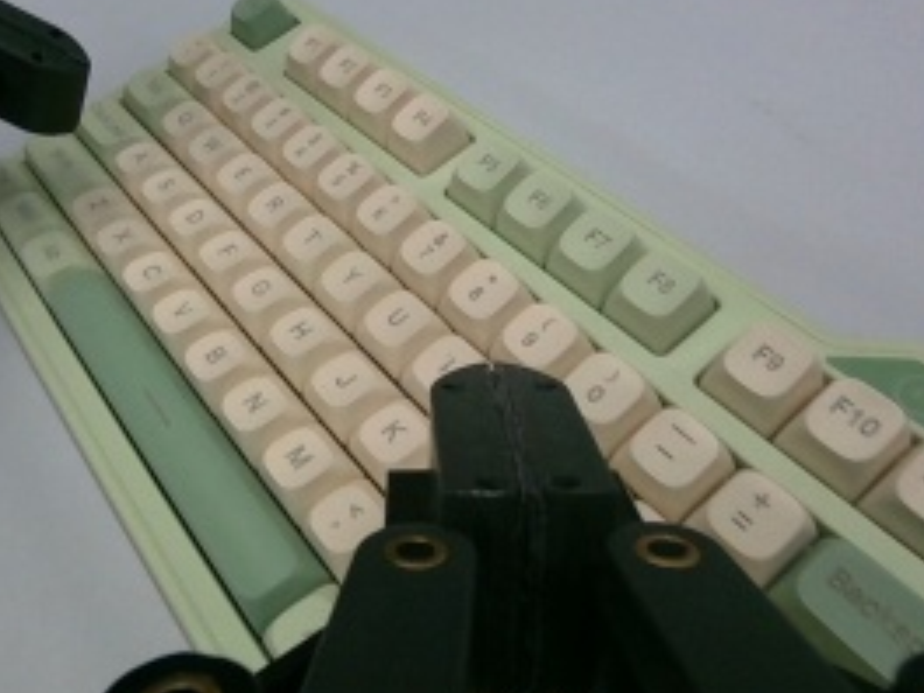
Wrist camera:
For the darker green space bar @ (264, 561) versus the keyboard, closer to the camera is the darker green space bar.
In reality, the darker green space bar @ (264, 561) is 16mm wide.
